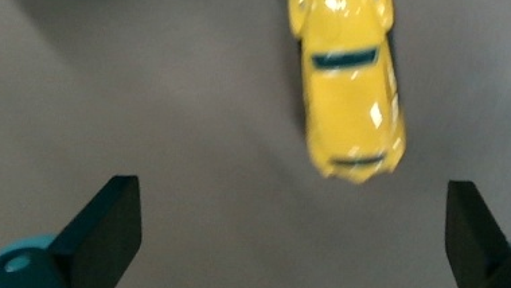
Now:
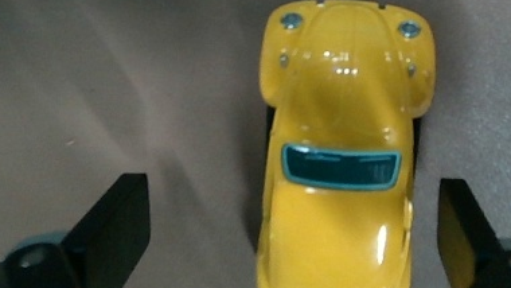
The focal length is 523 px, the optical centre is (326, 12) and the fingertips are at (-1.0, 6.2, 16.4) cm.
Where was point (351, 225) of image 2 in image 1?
[359, 92]
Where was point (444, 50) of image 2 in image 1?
out of view
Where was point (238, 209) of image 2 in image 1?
[289, 113]
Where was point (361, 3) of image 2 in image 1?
out of view
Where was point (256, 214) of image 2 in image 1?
[300, 109]
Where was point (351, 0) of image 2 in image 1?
out of view
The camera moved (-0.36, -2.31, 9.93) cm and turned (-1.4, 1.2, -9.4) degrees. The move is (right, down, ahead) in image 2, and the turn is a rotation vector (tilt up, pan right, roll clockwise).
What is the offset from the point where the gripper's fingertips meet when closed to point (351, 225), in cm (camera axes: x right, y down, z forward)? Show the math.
Same point in image 1: (359, 92)
Lens distortion: small
With the camera's turn undone = (359, 92) rotated by (1.4, -1.2, 9.4) degrees = (336, 82)
Parallax in y = 82 − 225 = -143 px
Pixels from centre = 82 − 12 = 70 px
Depth = (focal length × move down − pixels from centre × move ahead) ÷ parallax = (523 × (-2.31) − 70 × 9.93) ÷ (-143) = (-1208.13 − 695.1) ÷ (-143) = -1903.23 ÷ (-143) = 13.3 cm
Right of the camera = (x − centre x) × depth ÷ focal length = (351 − 326) × 13.3 ÷ 523 = 0.6 cm
Down from the camera = (y − centre y) × depth ÷ focal length = (225 − 12) × 13.3 ÷ 523 = 5.4 cm
Offset = (right, down, depth) − fingertips = (0.6, 5.4, 13.3) − (-1.0, 6.2, 16.4) = (1.6, -0.8, -3.1) cm
Between the fingers? maybe
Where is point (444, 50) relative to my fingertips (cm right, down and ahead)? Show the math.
Same point in image 1: out of view, so can't triangulate
Depth ≈ 15.5 cm
Right of the camera = (x − centre x) × depth ÷ focal length = (444 − 326) × 15.5 ÷ 523 = 3.5 cm
Down from the camera = (y − centre y) × depth ÷ focal length = (50 − 12) × 15.5 ÷ 523 = 1.1 cm
Offset = (right, down, depth) − fingertips = (3.5, 1.1, 15.5) − (-1.0, 6.2, 16.4) = (4.5, -5.1, -0.9) cm
Between the fingers? no
